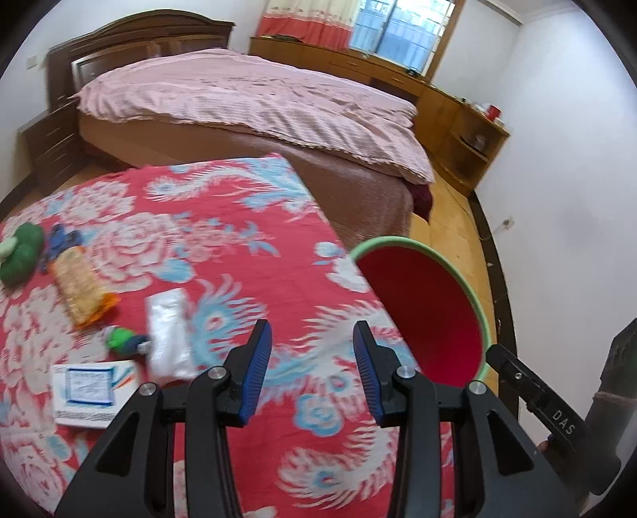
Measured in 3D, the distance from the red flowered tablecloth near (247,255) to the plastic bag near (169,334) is 0.11m.
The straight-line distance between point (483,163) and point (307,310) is 2.43m.
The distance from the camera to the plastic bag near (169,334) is 0.14m.
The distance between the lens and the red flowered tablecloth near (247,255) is 0.24m.
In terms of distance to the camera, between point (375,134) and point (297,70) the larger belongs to point (297,70).
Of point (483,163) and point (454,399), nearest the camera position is point (454,399).
